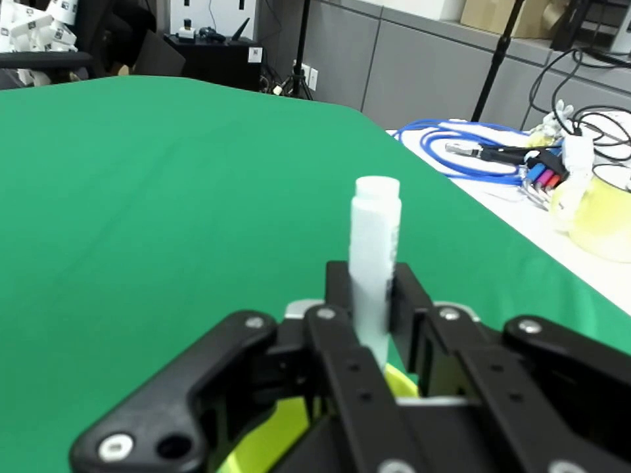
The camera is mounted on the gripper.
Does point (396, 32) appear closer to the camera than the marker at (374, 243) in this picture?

Nope.

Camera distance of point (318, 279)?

16.5 inches.

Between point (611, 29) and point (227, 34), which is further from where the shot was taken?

Point (227, 34).

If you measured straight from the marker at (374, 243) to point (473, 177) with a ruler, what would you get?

25.3 inches.

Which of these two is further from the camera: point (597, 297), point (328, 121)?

Point (328, 121).

